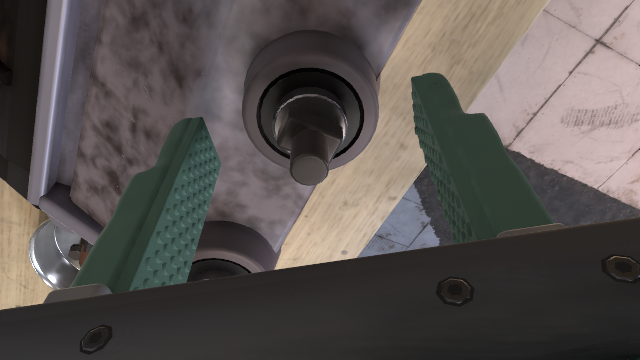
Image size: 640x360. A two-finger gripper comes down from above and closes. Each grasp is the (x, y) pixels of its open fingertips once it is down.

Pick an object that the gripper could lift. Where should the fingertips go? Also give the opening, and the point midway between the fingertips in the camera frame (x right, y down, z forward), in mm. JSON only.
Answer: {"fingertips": [[223, 73], [389, 152]], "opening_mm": 63, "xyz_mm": [-3, -22, 153]}

